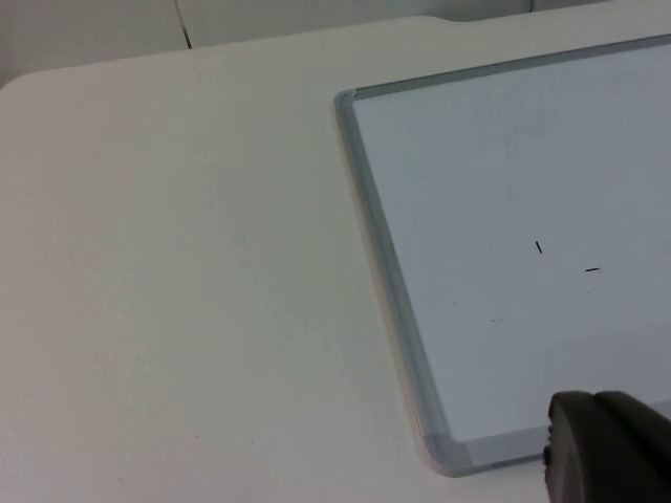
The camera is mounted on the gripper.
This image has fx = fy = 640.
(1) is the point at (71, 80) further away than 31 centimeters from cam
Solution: yes
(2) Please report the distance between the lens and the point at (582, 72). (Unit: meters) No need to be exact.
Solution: Roughly 0.64 meters.
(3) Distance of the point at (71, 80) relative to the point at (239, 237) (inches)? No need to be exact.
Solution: 13 inches
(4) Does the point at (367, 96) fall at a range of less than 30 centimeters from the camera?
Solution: no
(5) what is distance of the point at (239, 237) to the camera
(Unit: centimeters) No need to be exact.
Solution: 54 centimeters or so.
